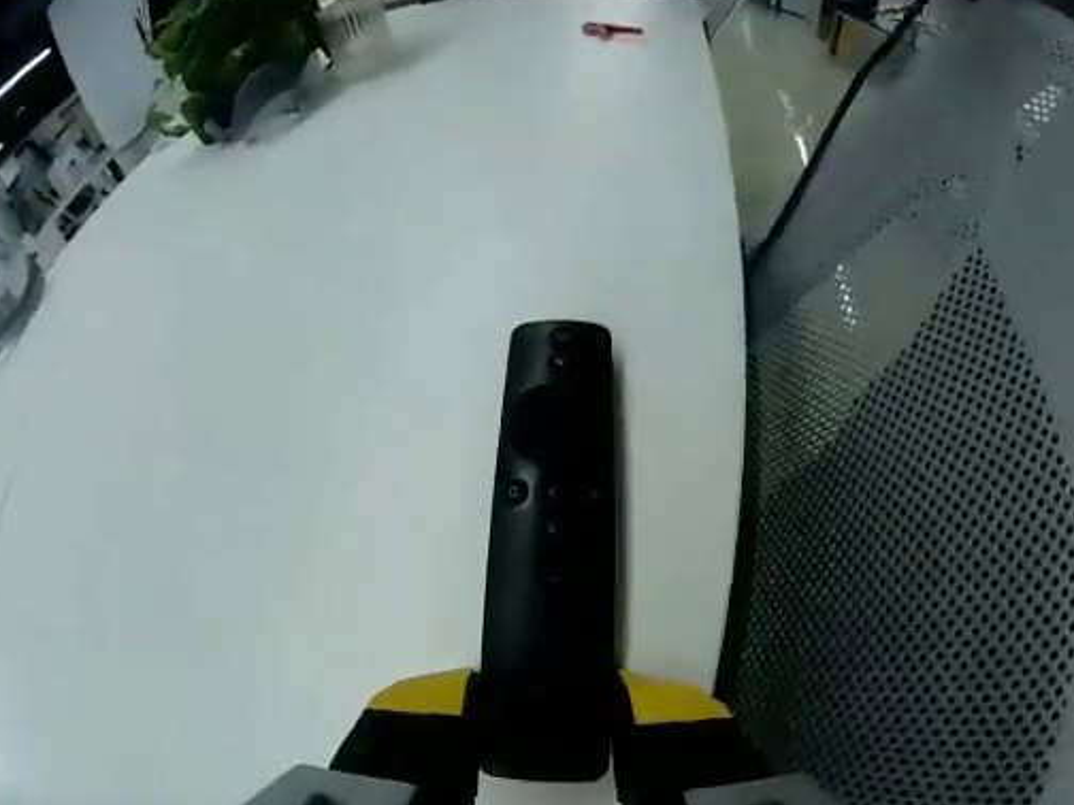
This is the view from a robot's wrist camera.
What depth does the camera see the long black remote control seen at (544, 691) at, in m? 0.103 m.
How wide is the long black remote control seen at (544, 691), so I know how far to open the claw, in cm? 3.4 cm.
